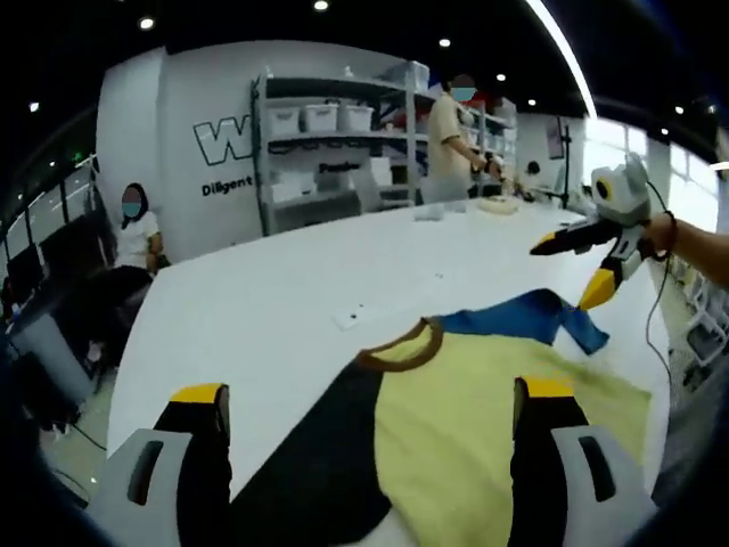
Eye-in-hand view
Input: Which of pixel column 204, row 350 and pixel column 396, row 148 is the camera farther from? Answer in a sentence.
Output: Pixel column 396, row 148 is farther.
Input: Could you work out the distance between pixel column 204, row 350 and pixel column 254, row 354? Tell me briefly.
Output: Somewhere around 0.3ft.
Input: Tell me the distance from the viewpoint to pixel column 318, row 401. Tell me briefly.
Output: About 0.8ft from the camera.
